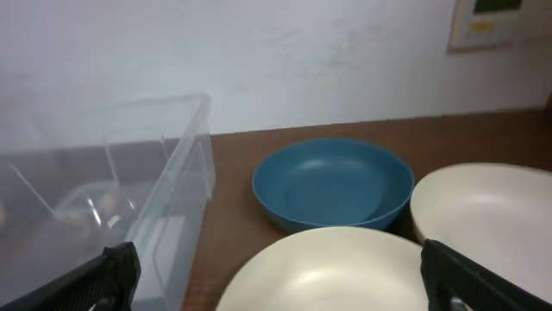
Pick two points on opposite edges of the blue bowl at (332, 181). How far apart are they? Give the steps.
Physical size ≈ 19.6 cm
Edge pixels: (254, 187), (414, 181)
Apparent size = √((414 - 254)² + (187 - 181)²) = 160 px
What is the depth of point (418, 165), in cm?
44.5
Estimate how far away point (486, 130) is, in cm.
52.7
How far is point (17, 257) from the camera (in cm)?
35.1
